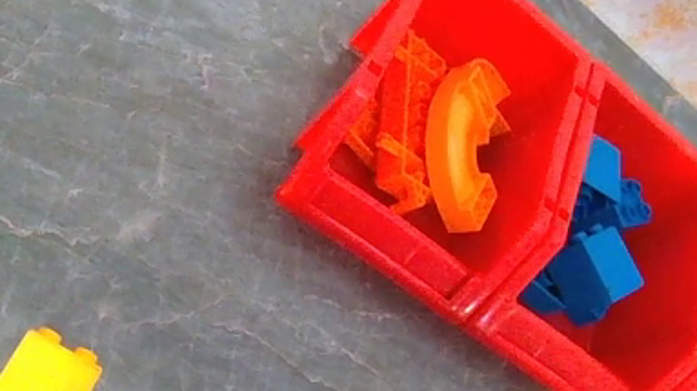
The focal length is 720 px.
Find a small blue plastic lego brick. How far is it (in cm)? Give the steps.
Location: (594, 271)
Endpoints: (559, 293), (630, 256)
Size in the image = √((630 − 559)² + (293 − 256)²) = 80 px
Physical size ≈ 4.4 cm
Distance from the camera = focal length × physical size / size in the image = 720 × 4.4 / 80 = 39.6 cm
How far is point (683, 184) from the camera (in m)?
0.454
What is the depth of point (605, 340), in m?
0.443
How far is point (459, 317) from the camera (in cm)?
37.2
